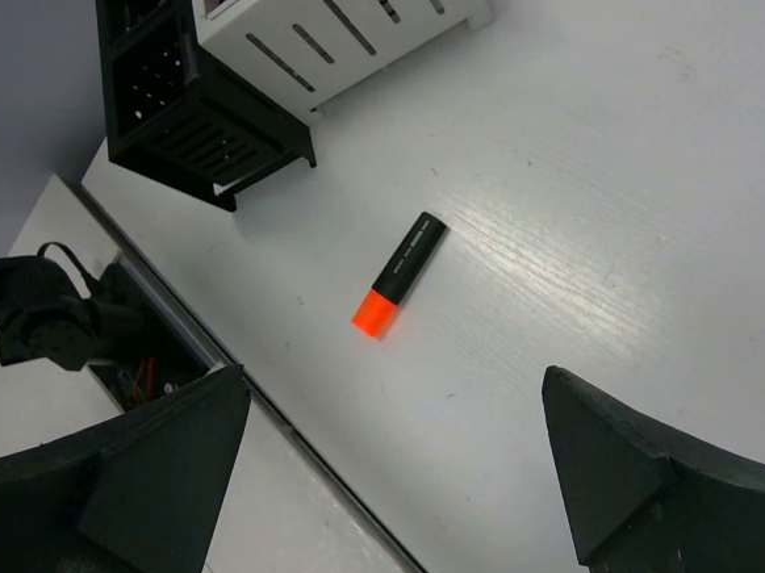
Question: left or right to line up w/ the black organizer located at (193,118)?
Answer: left

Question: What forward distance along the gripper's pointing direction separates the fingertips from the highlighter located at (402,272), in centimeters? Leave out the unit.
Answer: 19.6

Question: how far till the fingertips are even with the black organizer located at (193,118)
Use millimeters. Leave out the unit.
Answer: 276

